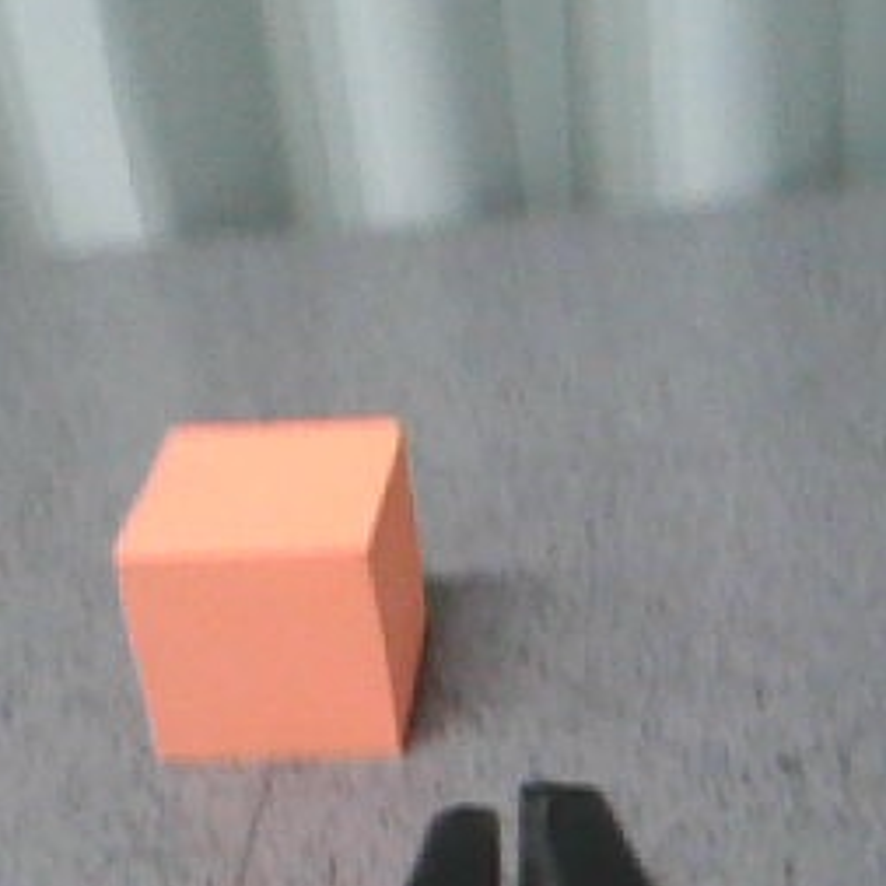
**Question:** Hey, how wide's the orange cube @ [271, 555]? Reply in plain English.
**Answer:** It measures about 76mm.

